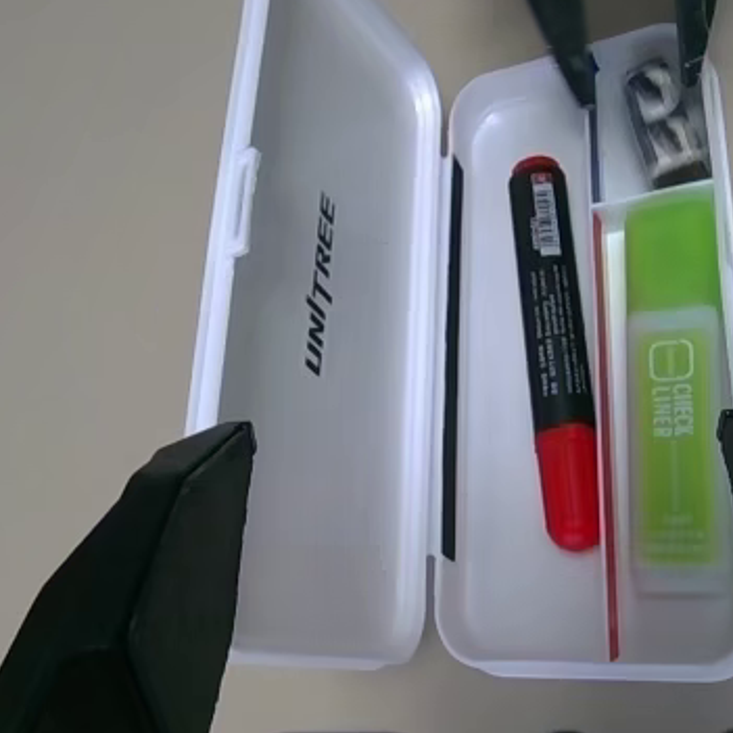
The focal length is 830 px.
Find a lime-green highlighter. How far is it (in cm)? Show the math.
Position in the image: (673, 301)
Opposite edges: (673, 191), (682, 592)
Size in the image = √((682 - 673)² + (592 - 191)²) = 401 px
Physical size ≈ 11.6 cm
Distance = focal length · physical size / size in the image = 830 · 11.6 / 401 = 24.0 cm
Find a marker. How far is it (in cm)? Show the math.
Position in the image: (539, 203)
Opposite edges: (527, 357), (586, 350)
Size in the image = √((586 - 527)² + (357 - 350)²) = 59 px
Physical size ≈ 1.7 cm
Distance = focal length · physical size / size in the image = 830 · 1.7 / 59 = 23.9 cm
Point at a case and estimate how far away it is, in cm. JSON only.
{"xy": [358, 316], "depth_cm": 23.7}
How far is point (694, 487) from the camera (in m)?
0.22
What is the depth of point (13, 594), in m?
0.32
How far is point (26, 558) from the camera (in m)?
0.32
